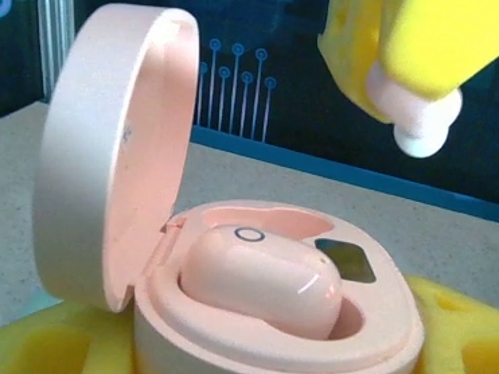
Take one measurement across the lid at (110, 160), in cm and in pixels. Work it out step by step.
True span ~ 3.6 cm
Endpoints: (81, 301), (143, 6)
Apparent span = sqrt((143 - 81)**2 + (301 - 6)**2) = 301 px
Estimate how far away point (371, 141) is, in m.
0.74
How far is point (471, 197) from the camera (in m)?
0.71
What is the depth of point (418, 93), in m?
0.11
